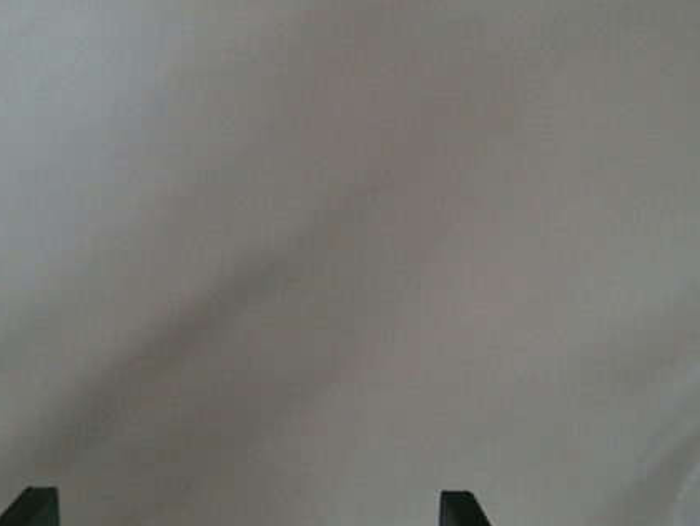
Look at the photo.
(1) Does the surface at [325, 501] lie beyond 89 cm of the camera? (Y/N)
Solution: N
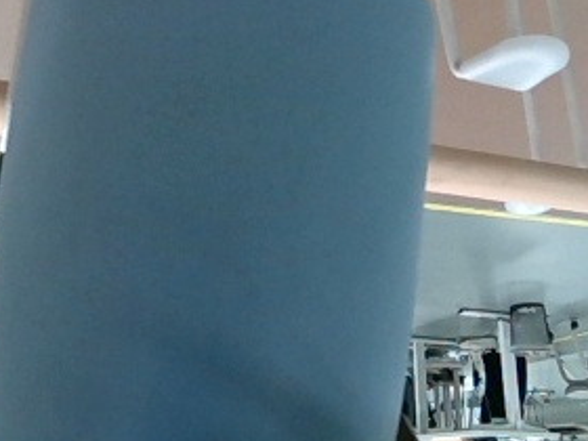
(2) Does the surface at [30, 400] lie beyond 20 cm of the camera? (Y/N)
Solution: N
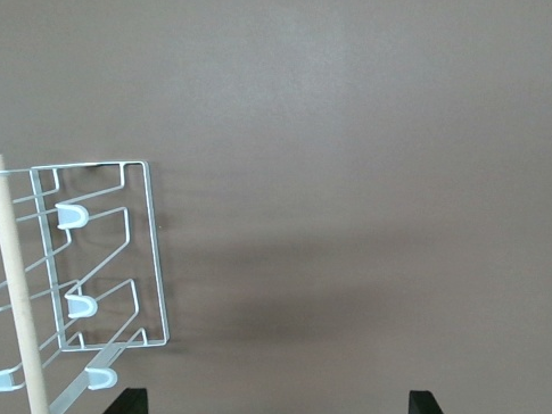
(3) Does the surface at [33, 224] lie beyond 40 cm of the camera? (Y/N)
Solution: Y
